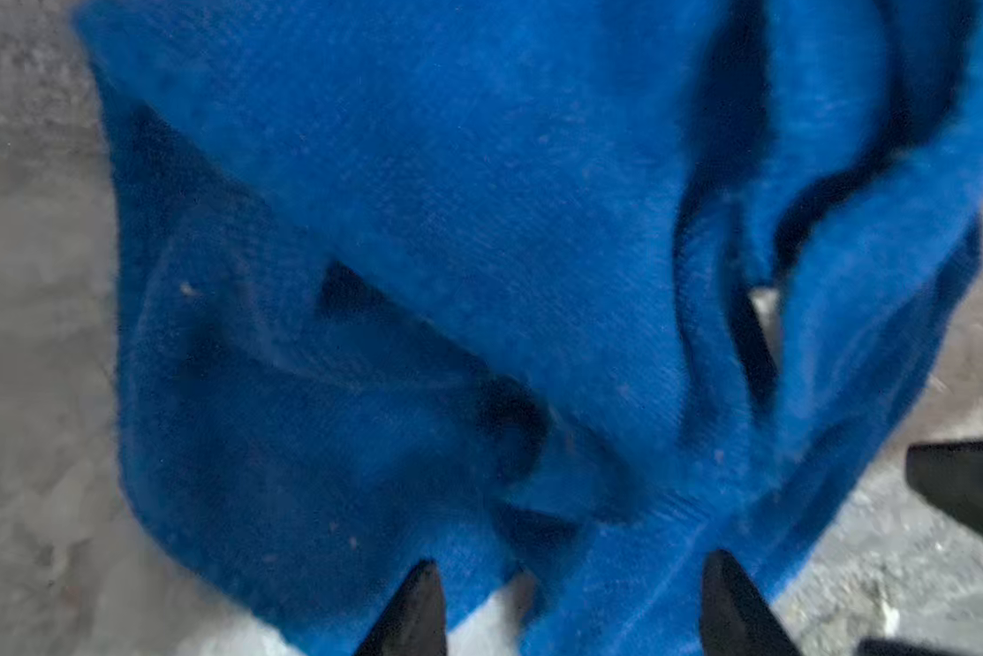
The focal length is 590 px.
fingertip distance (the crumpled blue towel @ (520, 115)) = 6.9 centimeters
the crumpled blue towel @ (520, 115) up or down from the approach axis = up
